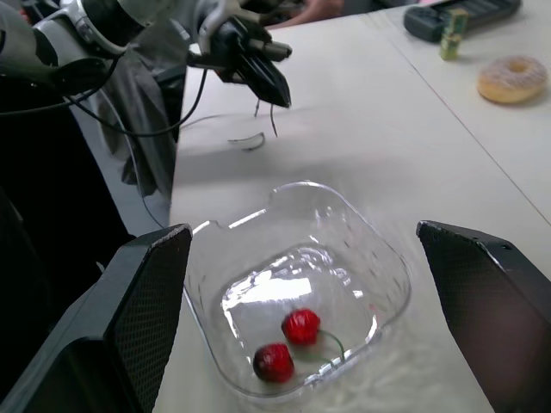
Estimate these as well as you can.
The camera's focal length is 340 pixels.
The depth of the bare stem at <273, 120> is 0.499 meters.
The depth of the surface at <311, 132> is 0.470 meters.
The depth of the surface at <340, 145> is 0.441 meters.
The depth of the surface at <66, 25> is 0.338 meters.
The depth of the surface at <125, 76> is 0.936 meters.
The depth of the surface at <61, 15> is 0.338 meters.
